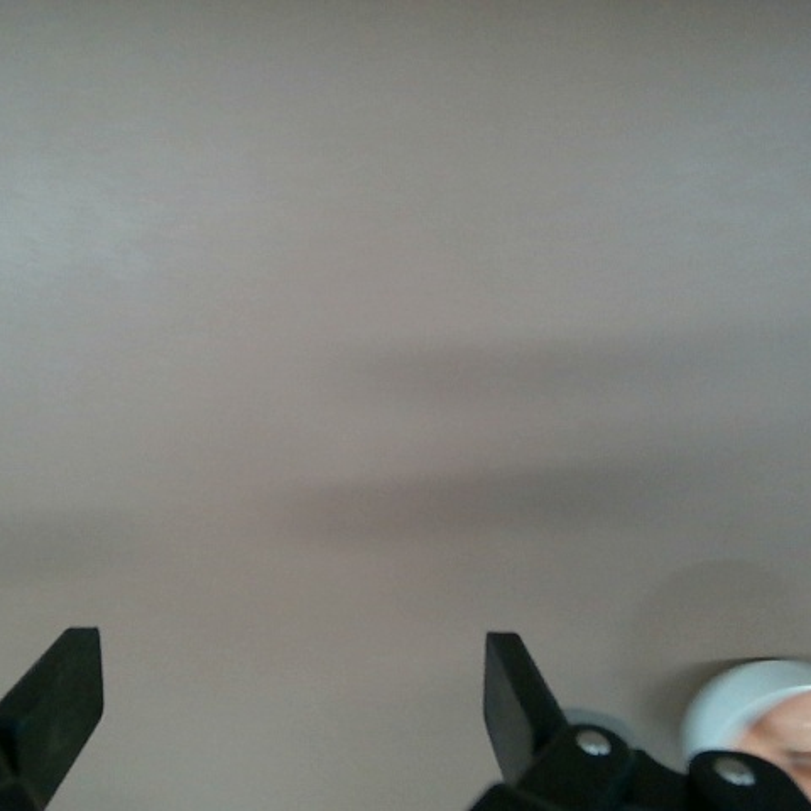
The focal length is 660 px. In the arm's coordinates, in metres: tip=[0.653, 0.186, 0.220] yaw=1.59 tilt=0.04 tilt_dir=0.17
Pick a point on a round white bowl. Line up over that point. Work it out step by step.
Round white bowl: pixel (791, 703)
Going straight down, the gripper lands at: (317, 449)
Error right in the picture ≈ 0.269 m
Error up in the picture ≈ -0.142 m
Picture right, in the arm's axes = (cos(yaw), sin(yaw)) = (cos(1.59), sin(1.59)) = (-0.019, 1.000)
Picture up, in the arm's axes = (-sin(yaw), cos(yaw)) = (-1.000, -0.019)
Move = error right * picture right + error up * picture up = 0.269 * (-0.019, 1.000) + (-0.142) * (-1.000, -0.019) = (0.137, 0.272) m
Target = tip + move = (0.653, 0.186) + (0.137, 0.272) = (0.790, 0.458) m
Length of the move = sqrt(0.137^2 + 0.272^2) = 0.305 m
Lined up before moving (within 0.02 m)? 0.305 >= 0.02, so no
